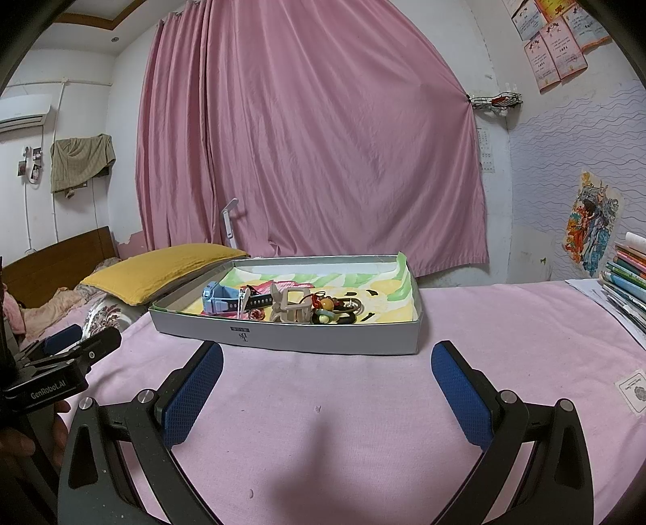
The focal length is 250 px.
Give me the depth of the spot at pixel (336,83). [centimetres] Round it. roughly 111 cm
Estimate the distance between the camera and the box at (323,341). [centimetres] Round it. roughly 23 cm
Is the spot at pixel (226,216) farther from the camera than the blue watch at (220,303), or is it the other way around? the spot at pixel (226,216)
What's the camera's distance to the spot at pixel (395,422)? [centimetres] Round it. roughly 15 cm
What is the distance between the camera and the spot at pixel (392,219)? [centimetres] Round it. roughly 133 cm
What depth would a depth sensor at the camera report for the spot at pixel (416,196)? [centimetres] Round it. roughly 125 cm
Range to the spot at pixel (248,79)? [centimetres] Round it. roughly 118 cm
